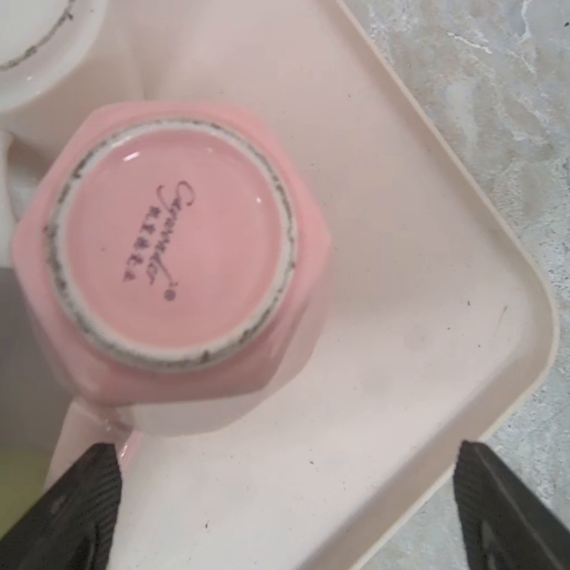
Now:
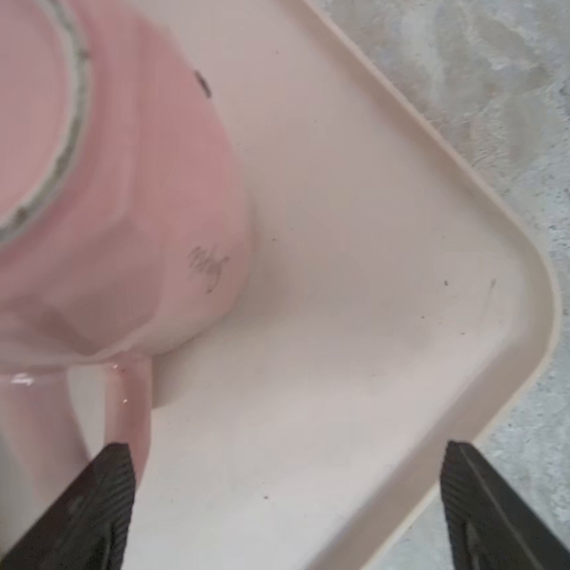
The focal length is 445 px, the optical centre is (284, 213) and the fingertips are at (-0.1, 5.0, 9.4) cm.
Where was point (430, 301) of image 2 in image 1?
[454, 315]
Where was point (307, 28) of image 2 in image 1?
[377, 82]
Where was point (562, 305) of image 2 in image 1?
[555, 335]
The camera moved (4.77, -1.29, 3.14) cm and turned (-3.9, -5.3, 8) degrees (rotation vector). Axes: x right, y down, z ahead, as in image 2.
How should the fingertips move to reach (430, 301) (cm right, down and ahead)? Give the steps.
In image 1: (454, 315)
Lens distortion: small
Without the rotation = (454, 315) rotated by (3.9, 5.3, -8) degrees = (512, 259)
Parallax in x = 512 - 430 = 82 px
Pixels from centre = 512 - 284 = 228 px
Depth = (focal length · move right - pixels from centre · move ahead) / parallax = (445 · 4.77 - 228 · 3.14) / 82 = (2122.65 - 715.92) / 82 = 1406.73 / 82 = 17.2 cm
Right of the camera ≈ 5.6 cm
Down from the camera ≈ 3.2 cm
Offset = (right, down, depth) - fingertips = (5.6, 3.2, 17.2) - (-0.1, 5.0, 9.4) = (5.7, -1.8, 7.8) cm
Between the fingers? no
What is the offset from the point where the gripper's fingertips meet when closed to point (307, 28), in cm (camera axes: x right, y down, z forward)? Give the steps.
In image 1: (377, 82)
Lens distortion: small
Without the rotation = (377, 82) rotated by (3.9, 5.3, -8) degrees = (401, 30)
Parallax in x = 401 - 307 = 94 px
Pixels from centre = 401 - 284 = 117 px
Depth = (focal length · move right - pixels from centre · move ahead) / parallax = (445 · 4.77 - 117 · 3.14) / 94 = (2122.65 - 367.38) / 94 = 1755.27 / 94 = 18.7 cm
Right of the camera ≈ 1.0 cm
Down from the camera ≈ -7.3 cm
Offset = (right, down, depth) - fingertips = (1.0, -7.3, 18.7) - (-0.1, 5.0, 9.4) = (1.1, -12.3, 9.3) cm
Between the fingers? no
